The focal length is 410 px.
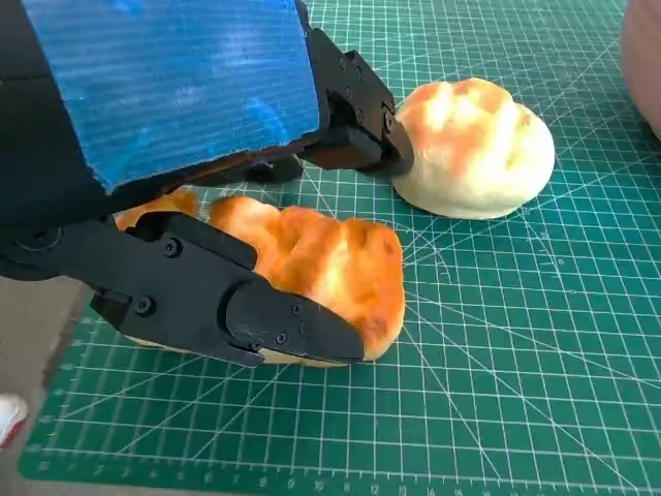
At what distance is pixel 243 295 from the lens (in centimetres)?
9.0

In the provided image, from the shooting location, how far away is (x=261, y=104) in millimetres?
67

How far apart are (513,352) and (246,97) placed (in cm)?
15.3

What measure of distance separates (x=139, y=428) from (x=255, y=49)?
0.139 meters

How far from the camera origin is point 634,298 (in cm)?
18.5

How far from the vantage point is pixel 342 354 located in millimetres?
114

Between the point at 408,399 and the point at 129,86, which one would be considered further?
the point at 408,399

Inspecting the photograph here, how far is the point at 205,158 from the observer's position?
62 mm

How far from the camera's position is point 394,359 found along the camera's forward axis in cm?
16.5

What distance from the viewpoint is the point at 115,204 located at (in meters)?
0.061

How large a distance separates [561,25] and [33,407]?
420 mm

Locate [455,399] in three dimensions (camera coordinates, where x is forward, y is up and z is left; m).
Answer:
(0.156, -0.058, -0.049)

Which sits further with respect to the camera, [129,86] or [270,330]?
[270,330]

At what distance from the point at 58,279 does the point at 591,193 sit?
0.891ft

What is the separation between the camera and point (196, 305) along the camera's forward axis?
0.278 ft

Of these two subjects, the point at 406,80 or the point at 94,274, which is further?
the point at 406,80

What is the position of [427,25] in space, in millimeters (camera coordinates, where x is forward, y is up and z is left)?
(315, 177, -77)

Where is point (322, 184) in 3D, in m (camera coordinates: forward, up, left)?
(0.217, 0.035, 0.003)

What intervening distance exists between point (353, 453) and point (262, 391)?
0.133 feet

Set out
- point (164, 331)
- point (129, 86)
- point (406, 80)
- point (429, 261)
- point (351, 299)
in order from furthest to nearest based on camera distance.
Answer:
1. point (406, 80)
2. point (429, 261)
3. point (351, 299)
4. point (164, 331)
5. point (129, 86)

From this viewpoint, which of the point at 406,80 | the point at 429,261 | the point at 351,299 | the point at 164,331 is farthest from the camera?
the point at 406,80

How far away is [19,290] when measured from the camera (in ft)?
0.572

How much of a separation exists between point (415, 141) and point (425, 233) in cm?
4.5
